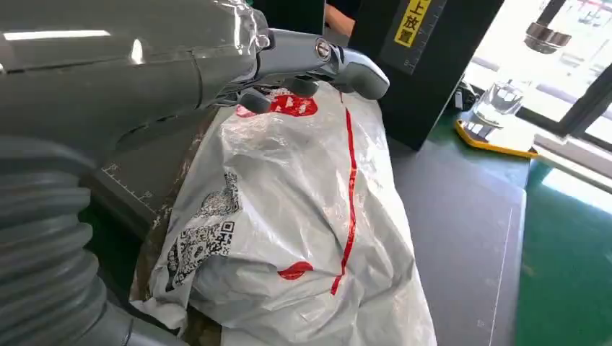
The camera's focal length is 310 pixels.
- What depth would a depth sensor at the camera report for the black stand located at (425, 65)?
[1] 381 mm [2] 244 mm
- 1
- Say the depth of point (150, 215).
[1] 128 mm [2] 1108 mm [3] 262 mm [4] 539 mm
- 3
- Tell me how far into the scene point (188, 273) sits, measured from the camera.
[1] 77 mm [2] 335 mm [3] 160 mm [4] 701 mm
- 3
